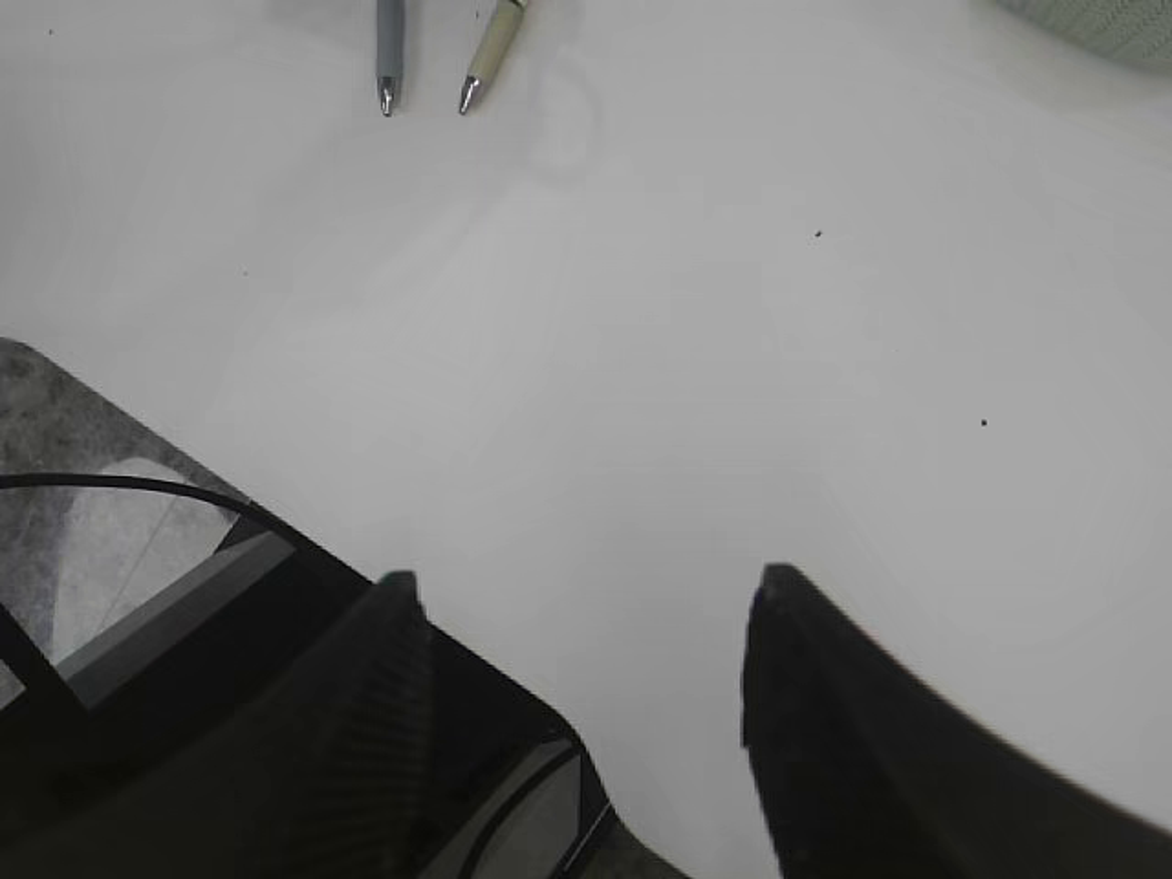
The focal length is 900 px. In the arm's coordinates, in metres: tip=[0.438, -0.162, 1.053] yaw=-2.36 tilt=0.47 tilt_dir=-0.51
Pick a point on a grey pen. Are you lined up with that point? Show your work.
Grey pen: pixel (389, 63)
Spot straight below the gripper: (654, 476)
Offset right in the image: about -0.121 m
Offset up in the image: about 0.190 m
Image right, in the arm's axes = (cos(yaw), sin(yaw)) = (cos(-2.36), sin(-2.36)) = (-0.710, -0.704)
Image up, in the arm's axes = (-sin(yaw), cos(yaw)) = (0.704, -0.710)
Move = offset right * image right + offset up * image up = -0.121 * (-0.710, -0.704) + 0.190 * (0.704, -0.710) = (0.220, -0.050) m
Target = tip + move = (0.438, -0.162) + (0.220, -0.050) = (0.658, -0.212) m
Length of the move = sqrt(0.220^2 + (-0.050)^2) = 0.226 m
Lined up (within 0.02 m)? 0.226 >= 0.02, so no
